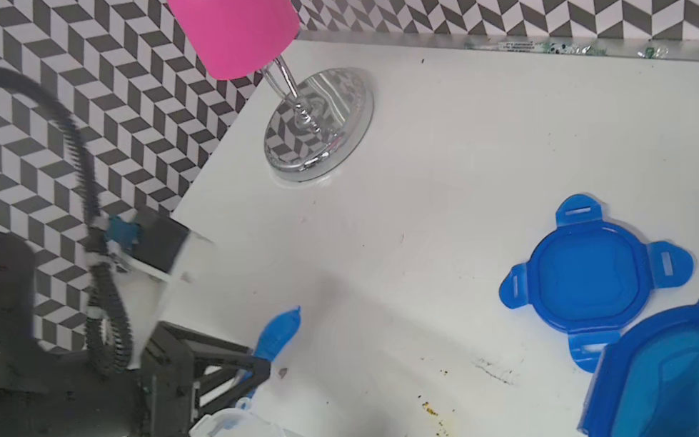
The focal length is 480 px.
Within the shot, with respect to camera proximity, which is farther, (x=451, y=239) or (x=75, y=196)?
(x=75, y=196)

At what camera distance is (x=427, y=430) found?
0.338m

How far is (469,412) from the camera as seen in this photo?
0.330 metres

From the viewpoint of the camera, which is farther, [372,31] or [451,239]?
[372,31]

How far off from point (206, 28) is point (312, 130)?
223 mm

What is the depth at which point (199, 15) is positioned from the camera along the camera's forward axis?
1.161ft

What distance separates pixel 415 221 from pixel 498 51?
0.662 feet

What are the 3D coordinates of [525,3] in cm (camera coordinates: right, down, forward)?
(17.2, -19.0, 47.3)

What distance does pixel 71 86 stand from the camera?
2.009ft

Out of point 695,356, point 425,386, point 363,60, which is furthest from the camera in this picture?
point 363,60

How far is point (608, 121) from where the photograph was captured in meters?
0.401

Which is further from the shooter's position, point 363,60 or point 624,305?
point 363,60

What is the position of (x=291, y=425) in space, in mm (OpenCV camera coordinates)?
(-48, 167, 396)

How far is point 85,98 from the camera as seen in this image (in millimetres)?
626

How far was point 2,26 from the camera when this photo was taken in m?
0.558

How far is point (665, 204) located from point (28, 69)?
2.149 ft

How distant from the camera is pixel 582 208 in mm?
372

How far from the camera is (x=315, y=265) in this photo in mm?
481

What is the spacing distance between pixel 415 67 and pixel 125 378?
0.430 m

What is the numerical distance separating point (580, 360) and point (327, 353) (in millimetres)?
207

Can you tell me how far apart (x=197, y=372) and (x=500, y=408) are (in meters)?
0.215

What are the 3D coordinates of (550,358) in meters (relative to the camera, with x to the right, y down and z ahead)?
(0.143, 0.093, 0.323)

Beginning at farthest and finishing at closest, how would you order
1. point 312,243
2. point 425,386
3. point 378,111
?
1. point 378,111
2. point 312,243
3. point 425,386
